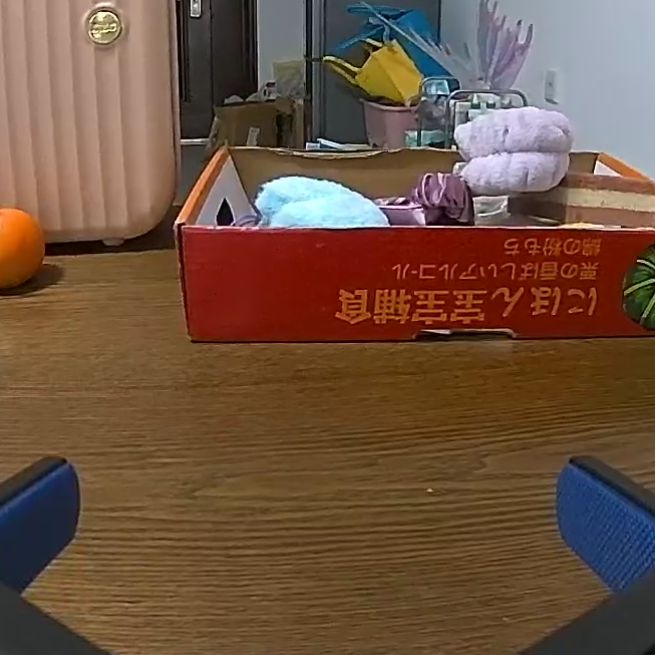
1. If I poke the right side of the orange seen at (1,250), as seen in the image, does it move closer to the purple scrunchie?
No
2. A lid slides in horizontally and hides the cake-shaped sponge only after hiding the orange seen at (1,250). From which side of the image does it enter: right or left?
Left
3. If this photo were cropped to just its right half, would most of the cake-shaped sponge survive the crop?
Yes
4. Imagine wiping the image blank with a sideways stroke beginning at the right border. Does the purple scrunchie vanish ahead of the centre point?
Yes
